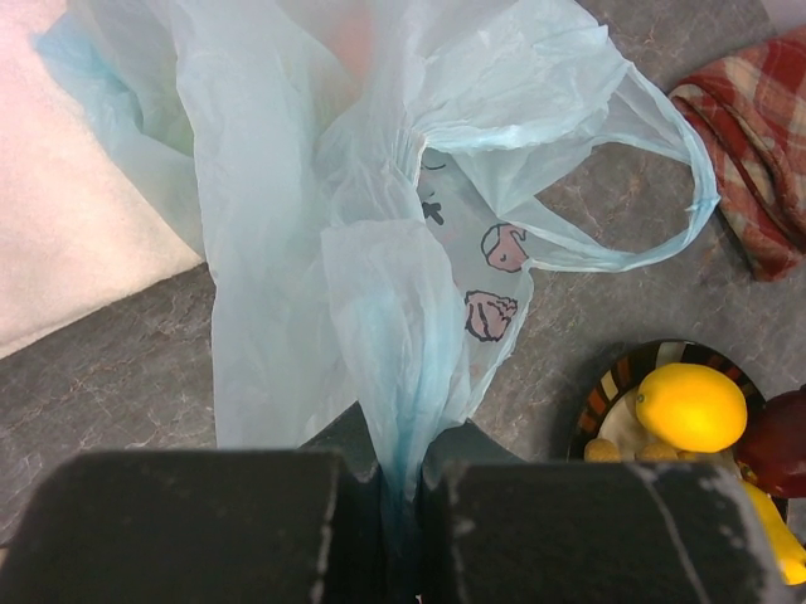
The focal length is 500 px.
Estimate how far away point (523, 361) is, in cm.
39.3
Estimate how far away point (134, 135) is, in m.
0.291
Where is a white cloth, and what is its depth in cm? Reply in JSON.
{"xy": [85, 244], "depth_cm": 28.2}
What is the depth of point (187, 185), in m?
0.299
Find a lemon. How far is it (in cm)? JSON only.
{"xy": [689, 405], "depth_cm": 35.5}
